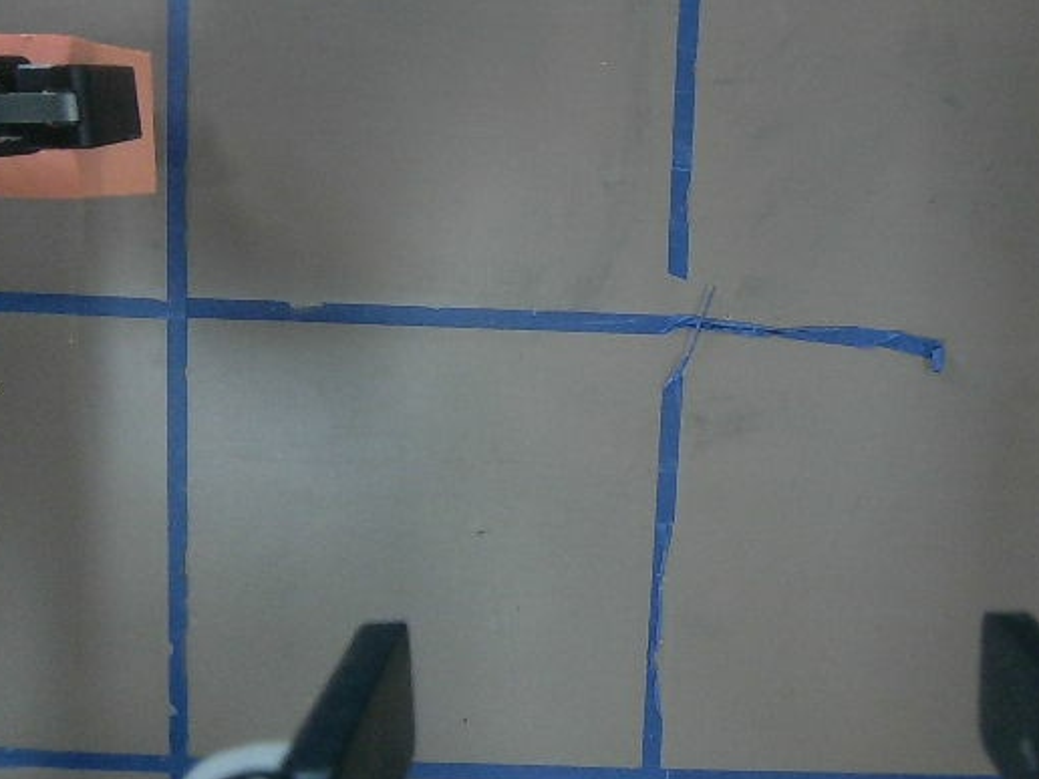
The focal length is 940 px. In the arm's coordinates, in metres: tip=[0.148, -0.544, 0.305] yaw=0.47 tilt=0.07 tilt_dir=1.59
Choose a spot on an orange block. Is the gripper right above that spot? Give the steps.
Orange block: pixel (113, 170)
Where the gripper would land: (631, 396)
Error right in the picture ~ -0.224 m
Error up in the picture ~ 0.111 m
Picture right, in the arm's axes = (cos(yaw), sin(yaw)) = (cos(0.47), sin(0.47)) = (0.892, 0.453)
Picture up, in the arm's axes = (-sin(yaw), cos(yaw)) = (-0.453, 0.892)
Move = error right * picture right + error up * picture up = -0.224 * (0.892, 0.453) + 0.111 * (-0.453, 0.892) = (-0.250, -0.002) m
New position = tip + move = (0.148, -0.544) + (-0.250, -0.002) = (-0.102, -0.546) m
Length of the move = sqrt((-0.250)**2 + (-0.002)**2) = 0.250 m
Lined up (within 0.02 m)? 0.250 >= 0.02, so no
